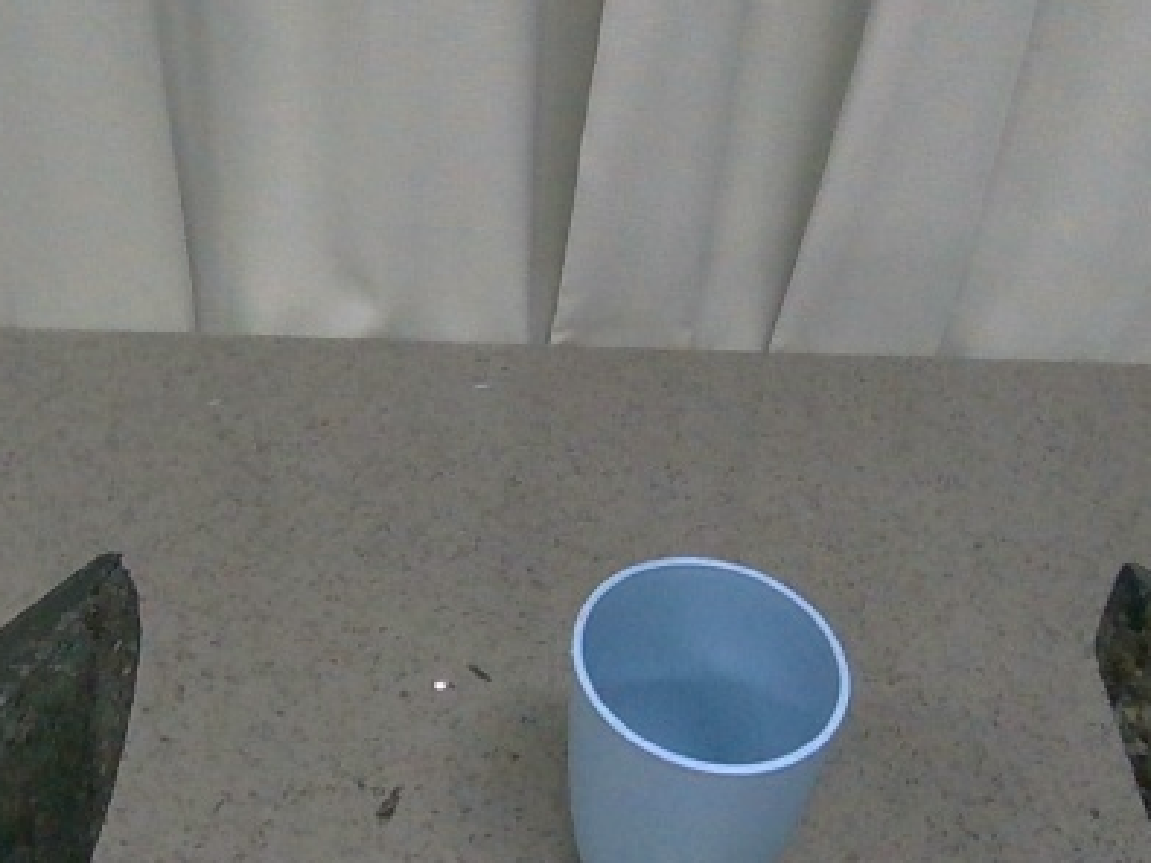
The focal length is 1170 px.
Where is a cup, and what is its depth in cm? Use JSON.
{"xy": [709, 695], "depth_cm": 38.1}
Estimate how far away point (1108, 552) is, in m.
0.542
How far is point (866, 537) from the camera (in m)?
0.538
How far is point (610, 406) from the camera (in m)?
0.615
